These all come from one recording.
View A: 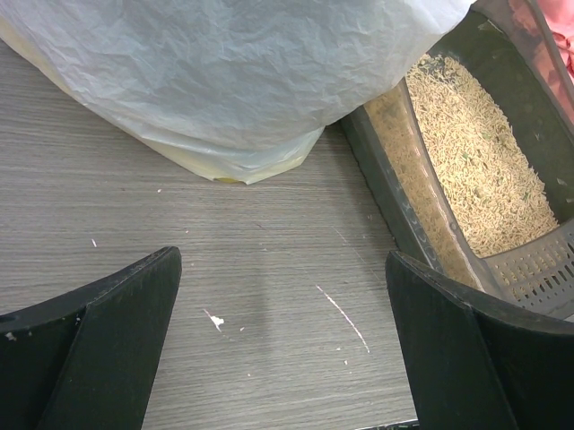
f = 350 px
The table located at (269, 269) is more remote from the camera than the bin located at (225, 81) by 5.3 inches.
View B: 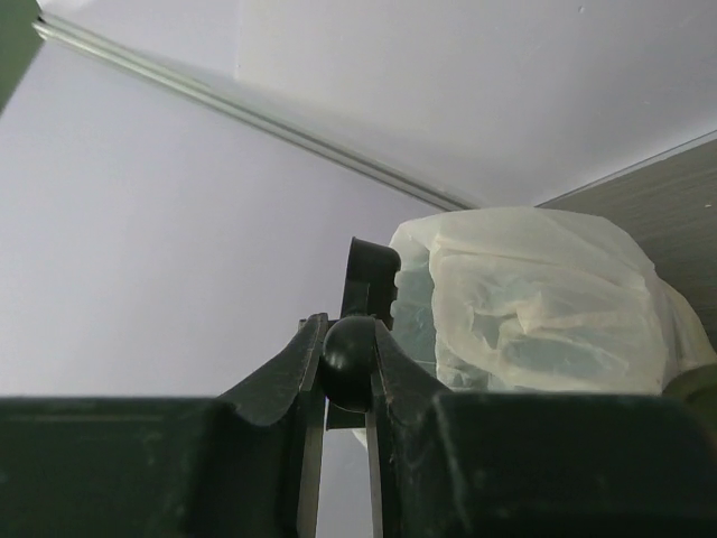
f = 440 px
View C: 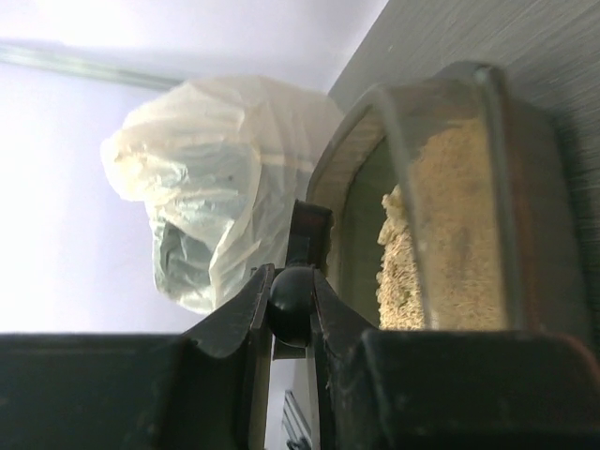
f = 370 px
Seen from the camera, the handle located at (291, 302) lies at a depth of 4.2 inches.
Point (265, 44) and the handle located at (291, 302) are 29.0 inches apart.
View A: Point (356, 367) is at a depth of 12.2 inches.
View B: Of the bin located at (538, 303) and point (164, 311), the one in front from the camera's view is the bin located at (538, 303).
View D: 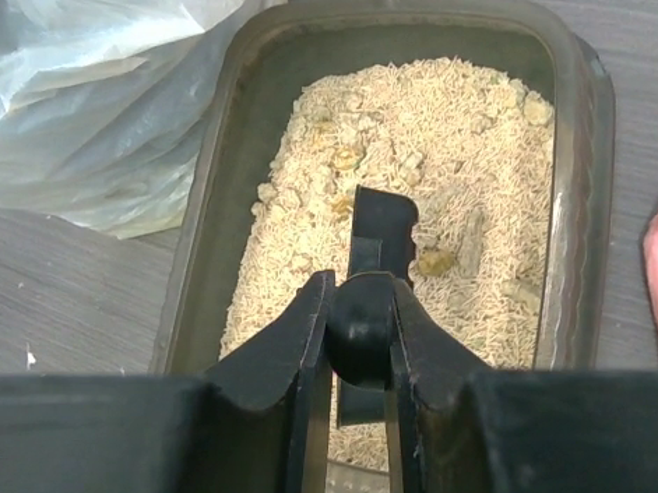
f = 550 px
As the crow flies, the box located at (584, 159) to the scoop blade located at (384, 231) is 5.1 inches.
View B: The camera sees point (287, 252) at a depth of 32.8 inches.
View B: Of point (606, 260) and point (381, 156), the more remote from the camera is point (381, 156).
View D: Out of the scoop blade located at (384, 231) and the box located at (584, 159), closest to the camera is the scoop blade.
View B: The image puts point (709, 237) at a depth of 18.8 inches.
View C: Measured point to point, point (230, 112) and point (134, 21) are 19.9 inches apart.
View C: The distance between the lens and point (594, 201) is 7.7 inches.
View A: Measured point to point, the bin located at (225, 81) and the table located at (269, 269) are 7.1 inches apart.
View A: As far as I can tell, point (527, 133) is 16.7 inches from the camera.
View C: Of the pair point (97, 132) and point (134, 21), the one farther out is point (97, 132).
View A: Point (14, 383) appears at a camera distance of 2.3 inches.
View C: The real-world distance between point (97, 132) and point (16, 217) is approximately 10.3 inches.
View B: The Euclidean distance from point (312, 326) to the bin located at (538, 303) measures 6.9 inches.
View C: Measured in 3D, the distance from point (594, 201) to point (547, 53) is 4.3 inches.
